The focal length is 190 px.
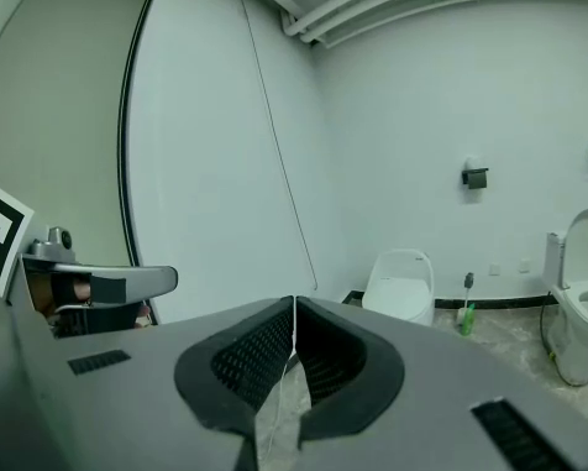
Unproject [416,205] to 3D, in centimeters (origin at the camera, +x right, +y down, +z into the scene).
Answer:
(96.2, -20.9, 129.6)

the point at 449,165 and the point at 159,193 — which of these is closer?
the point at 159,193

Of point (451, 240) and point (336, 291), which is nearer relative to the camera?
point (451, 240)

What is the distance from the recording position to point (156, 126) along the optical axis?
0.542 metres

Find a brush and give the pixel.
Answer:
(468,281)

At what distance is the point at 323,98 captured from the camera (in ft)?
4.925

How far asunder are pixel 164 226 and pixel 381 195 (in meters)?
1.499

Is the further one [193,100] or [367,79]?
[367,79]

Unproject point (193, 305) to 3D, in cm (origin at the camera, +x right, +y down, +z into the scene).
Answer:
(-39.8, 29.0, 69.2)

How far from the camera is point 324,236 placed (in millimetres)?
1448

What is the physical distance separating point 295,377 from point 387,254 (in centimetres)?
99.3

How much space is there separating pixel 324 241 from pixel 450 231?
985 millimetres

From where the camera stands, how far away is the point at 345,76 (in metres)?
1.298

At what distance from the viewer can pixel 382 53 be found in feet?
3.406

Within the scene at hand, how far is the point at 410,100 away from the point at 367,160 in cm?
59.9

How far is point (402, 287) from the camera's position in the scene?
1088mm

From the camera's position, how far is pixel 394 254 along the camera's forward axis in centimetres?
122.9

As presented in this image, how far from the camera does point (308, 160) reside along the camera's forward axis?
1298 millimetres
